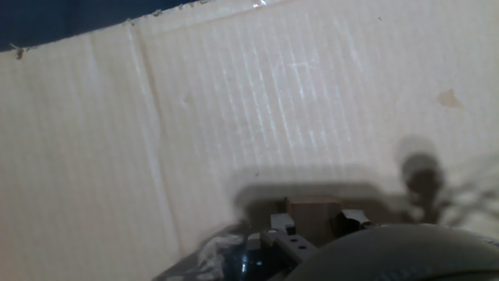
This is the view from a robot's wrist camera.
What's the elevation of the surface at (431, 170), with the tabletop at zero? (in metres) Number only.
0.000
